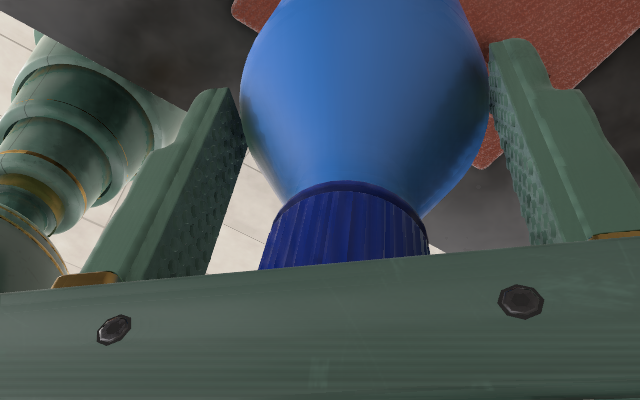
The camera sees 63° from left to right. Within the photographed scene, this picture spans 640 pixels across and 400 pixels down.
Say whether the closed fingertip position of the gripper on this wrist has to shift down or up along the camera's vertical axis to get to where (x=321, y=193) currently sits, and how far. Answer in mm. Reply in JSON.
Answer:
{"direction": "down", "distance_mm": 28}

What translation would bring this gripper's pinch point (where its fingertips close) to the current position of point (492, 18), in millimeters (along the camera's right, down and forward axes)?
(154, -145, 355)

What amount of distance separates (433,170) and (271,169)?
0.129 ft

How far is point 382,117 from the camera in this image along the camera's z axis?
11.5 centimetres

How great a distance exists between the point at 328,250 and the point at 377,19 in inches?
2.85

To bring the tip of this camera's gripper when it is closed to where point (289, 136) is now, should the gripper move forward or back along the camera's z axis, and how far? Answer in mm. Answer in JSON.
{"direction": "back", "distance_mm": 28}

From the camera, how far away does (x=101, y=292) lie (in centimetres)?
7.5

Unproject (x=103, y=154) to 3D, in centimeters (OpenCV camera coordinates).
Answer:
(-40.4, -8.5, 98.2)

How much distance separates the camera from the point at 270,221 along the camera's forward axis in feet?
6.434

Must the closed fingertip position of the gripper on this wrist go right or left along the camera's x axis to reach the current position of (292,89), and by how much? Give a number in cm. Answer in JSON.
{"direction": "left", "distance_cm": 1.8}

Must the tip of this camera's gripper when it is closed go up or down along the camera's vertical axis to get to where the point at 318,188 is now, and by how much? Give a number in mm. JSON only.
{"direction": "down", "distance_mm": 27}

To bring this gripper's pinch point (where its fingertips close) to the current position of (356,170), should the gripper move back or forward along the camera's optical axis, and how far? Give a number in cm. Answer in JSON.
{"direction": "back", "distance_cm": 4.3}

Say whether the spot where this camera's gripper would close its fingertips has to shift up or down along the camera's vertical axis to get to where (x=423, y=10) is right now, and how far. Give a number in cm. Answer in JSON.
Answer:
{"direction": "up", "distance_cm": 1.9}

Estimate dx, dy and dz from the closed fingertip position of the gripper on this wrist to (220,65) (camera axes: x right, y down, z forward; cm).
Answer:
(-12.0, -11.9, 42.9)

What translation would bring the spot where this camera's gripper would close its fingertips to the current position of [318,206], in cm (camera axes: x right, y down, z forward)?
(-1.1, 3.0, -5.7)

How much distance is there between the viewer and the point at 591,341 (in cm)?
5.3

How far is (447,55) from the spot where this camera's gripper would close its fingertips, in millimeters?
28

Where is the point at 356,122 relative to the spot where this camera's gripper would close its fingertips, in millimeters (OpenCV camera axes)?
(-3, 13, -36)

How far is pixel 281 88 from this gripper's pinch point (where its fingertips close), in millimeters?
28

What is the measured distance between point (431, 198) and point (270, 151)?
41 millimetres
